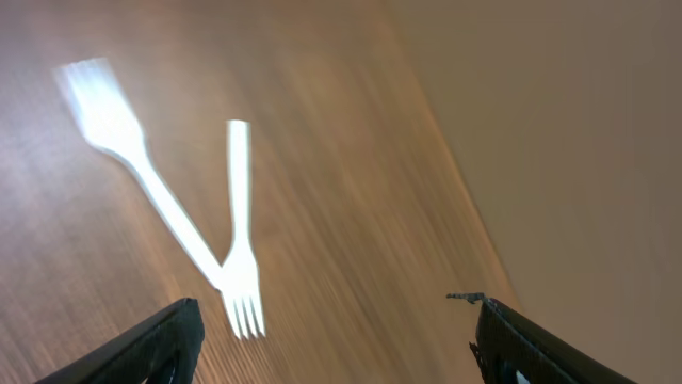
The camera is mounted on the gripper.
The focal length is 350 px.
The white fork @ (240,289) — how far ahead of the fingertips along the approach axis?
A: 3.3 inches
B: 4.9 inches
B

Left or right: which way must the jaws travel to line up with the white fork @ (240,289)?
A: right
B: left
B

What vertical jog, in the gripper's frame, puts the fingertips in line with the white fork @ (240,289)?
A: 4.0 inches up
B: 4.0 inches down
B

